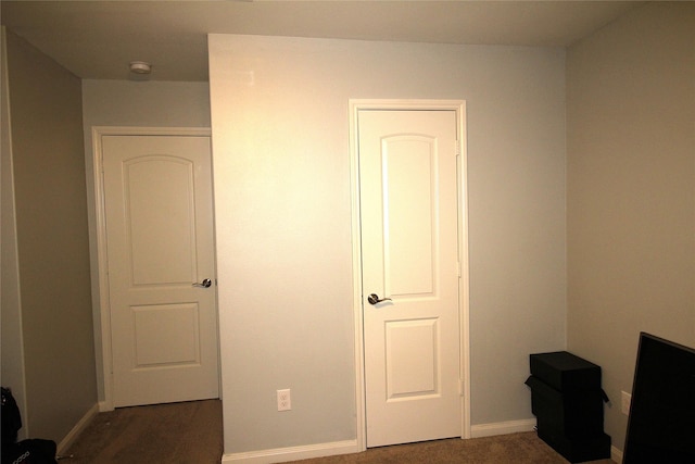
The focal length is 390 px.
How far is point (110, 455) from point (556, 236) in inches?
126

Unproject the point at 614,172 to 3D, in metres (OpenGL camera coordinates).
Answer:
(1.52, 0.34, -2.20)

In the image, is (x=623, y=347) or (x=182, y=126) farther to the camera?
(x=182, y=126)

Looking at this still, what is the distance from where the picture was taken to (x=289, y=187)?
231 centimetres

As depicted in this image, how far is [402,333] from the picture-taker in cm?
245

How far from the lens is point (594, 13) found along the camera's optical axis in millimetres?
2094

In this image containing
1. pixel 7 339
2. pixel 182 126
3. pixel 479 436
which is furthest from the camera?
pixel 182 126

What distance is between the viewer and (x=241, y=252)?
7.48 feet

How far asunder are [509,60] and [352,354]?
212 centimetres

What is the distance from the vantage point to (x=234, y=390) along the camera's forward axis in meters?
2.29

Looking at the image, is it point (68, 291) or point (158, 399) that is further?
point (158, 399)

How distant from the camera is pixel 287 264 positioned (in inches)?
91.6

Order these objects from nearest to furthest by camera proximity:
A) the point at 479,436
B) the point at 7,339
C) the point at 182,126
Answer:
1. the point at 7,339
2. the point at 479,436
3. the point at 182,126

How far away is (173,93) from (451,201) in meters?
2.25

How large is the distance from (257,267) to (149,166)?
1421 mm

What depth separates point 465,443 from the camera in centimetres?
245

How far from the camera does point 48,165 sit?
2410mm

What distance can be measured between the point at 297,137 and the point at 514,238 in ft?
5.02

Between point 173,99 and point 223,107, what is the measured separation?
1035 millimetres

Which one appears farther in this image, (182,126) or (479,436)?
(182,126)

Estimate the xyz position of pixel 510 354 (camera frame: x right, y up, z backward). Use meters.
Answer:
(1.08, -0.81, -2.55)

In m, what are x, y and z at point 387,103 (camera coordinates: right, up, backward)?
(0.24, 0.78, -2.36)

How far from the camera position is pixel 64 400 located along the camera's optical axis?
2.50 metres
